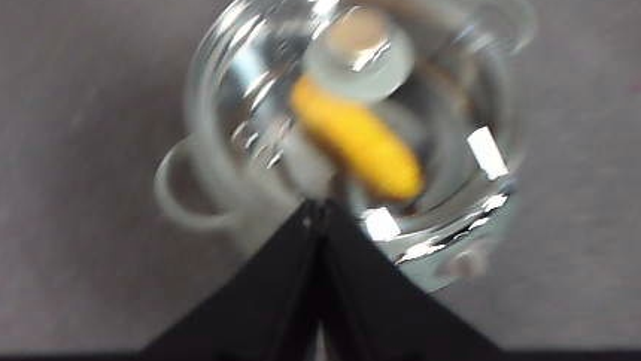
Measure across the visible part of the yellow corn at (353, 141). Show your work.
Real size ≈ 4.8 cm
Endpoints: (334, 161), (379, 116)
Size in the image = √((379 − 334)² + (161 − 116)²) = 64 px
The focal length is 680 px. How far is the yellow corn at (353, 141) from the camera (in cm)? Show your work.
Distance = focal length × real size / size in the image = 680 × 4.8 / 64 = 51.0 cm
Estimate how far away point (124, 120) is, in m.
0.637
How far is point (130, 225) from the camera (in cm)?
57.9
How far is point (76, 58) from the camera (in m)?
0.680
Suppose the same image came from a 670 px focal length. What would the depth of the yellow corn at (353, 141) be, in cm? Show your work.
Distance = focal length × real size / size in the image = 670 × 4.8 / 64 = 50.2 cm
